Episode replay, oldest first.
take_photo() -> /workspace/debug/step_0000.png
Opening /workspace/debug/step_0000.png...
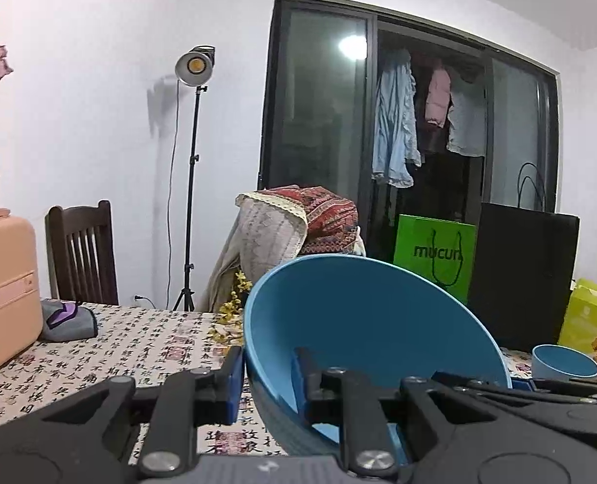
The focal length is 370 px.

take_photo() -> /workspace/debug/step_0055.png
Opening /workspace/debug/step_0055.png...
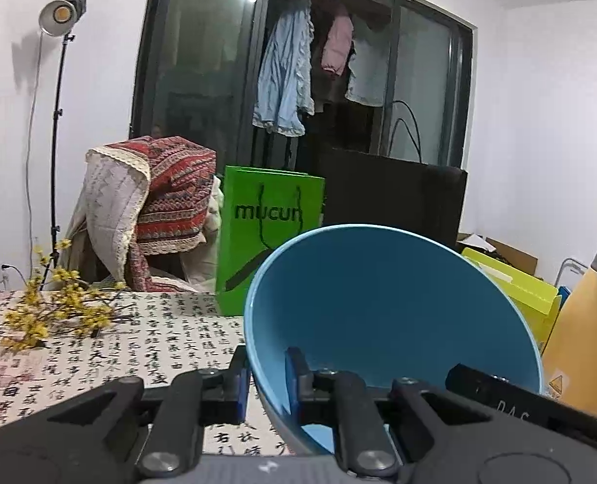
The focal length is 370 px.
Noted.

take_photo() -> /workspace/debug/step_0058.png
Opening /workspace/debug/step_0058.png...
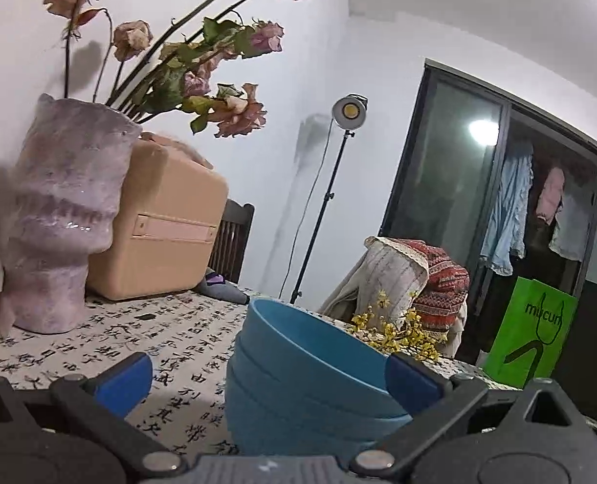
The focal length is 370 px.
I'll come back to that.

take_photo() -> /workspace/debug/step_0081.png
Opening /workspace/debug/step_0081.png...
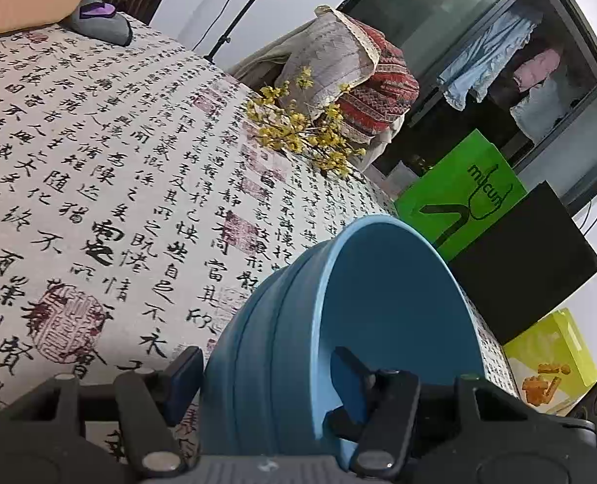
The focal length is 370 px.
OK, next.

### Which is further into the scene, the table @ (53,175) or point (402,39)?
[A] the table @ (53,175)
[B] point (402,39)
B

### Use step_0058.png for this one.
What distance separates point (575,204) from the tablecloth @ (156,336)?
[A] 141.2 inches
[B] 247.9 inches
A

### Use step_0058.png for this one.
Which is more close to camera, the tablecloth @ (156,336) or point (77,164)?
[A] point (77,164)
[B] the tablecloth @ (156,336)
A

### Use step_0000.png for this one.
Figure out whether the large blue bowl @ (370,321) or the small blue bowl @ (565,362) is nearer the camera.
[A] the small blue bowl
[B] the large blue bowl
B

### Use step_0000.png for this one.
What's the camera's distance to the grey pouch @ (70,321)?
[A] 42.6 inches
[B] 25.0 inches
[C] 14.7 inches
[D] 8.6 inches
B

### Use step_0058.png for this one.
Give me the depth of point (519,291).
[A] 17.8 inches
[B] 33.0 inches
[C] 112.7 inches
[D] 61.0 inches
B

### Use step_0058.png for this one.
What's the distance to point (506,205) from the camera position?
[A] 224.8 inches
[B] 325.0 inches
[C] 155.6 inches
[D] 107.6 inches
D

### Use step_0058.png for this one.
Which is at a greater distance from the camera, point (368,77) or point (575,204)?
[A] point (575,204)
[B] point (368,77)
A

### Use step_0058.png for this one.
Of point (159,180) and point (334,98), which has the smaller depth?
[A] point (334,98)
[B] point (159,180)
B

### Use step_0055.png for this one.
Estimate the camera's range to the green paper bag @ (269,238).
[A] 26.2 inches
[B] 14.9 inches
A

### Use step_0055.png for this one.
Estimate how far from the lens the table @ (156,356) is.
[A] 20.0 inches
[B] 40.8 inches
A

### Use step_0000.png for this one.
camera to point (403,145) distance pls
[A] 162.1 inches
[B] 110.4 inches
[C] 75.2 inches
B

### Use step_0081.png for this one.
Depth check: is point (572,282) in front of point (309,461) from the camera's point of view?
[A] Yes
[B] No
B

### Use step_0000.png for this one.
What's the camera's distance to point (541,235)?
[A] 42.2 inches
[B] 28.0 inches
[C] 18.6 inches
B

